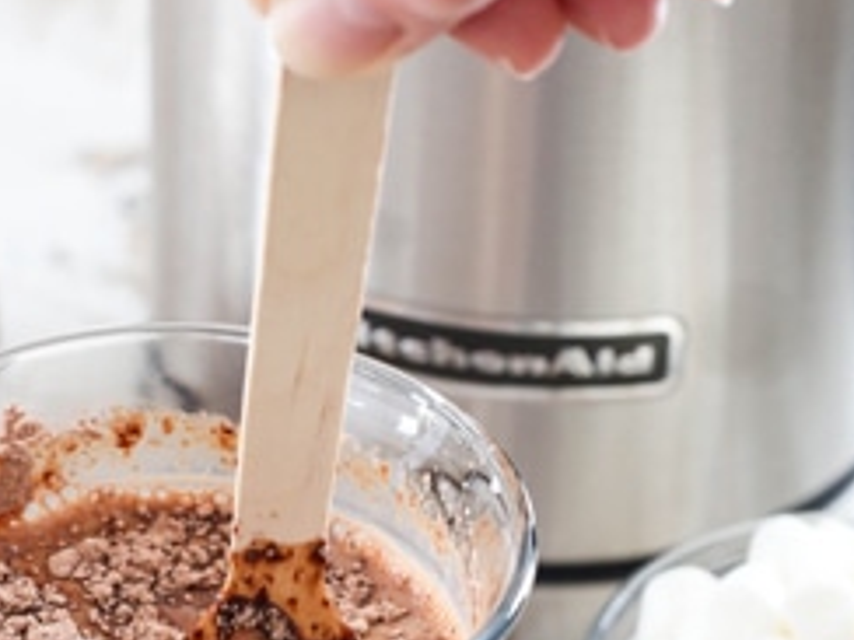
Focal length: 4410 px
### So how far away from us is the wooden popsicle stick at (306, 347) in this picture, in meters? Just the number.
0.599

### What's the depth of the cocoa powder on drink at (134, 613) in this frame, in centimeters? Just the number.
63.4

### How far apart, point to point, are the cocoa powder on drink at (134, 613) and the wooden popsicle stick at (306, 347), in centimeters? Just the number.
5.7

